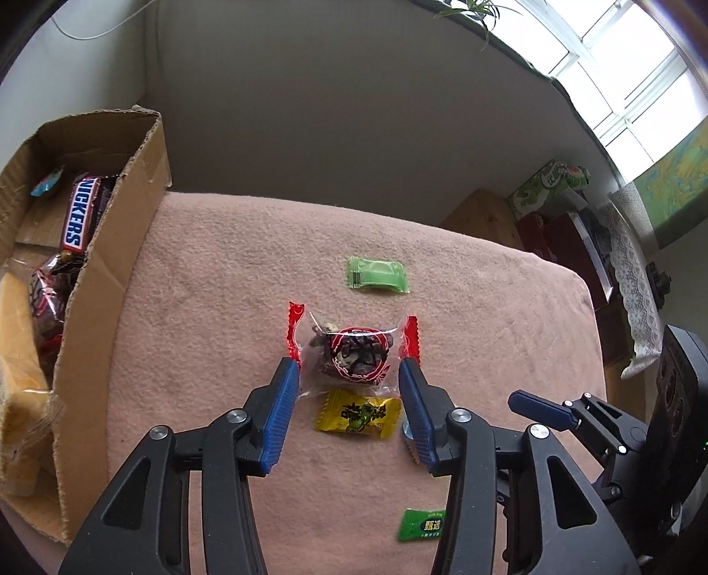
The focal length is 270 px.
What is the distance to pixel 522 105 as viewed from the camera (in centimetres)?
45.1

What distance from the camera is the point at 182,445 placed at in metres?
0.064

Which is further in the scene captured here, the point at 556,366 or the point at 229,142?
the point at 229,142

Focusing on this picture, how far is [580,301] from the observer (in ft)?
1.048

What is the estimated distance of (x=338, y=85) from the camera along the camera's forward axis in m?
0.441

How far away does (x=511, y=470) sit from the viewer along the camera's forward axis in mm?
62

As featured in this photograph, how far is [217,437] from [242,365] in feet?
0.275

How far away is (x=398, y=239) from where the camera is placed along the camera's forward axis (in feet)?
0.718

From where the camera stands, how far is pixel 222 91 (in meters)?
0.409

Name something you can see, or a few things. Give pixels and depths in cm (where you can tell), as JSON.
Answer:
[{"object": "yellow candy", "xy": [358, 416], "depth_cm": 15.0}, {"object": "pale green candy", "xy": [376, 274], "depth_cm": 19.4}, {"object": "clear red-edged snack packet", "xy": [354, 349]}, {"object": "dark green candy", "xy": [421, 523], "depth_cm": 13.4}, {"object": "open cardboard box", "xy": [110, 247]}]

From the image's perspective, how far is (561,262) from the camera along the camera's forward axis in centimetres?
64.8

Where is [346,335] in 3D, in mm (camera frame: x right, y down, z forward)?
(-2, 22, 145)

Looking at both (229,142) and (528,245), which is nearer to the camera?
(229,142)

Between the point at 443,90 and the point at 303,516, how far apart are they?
0.708m

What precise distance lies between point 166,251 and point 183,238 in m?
0.015

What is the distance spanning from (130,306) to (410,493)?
22.3 centimetres

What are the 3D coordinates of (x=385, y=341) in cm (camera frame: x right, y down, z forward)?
(2.1, 2.7, 15.2)

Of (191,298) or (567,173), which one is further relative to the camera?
(567,173)
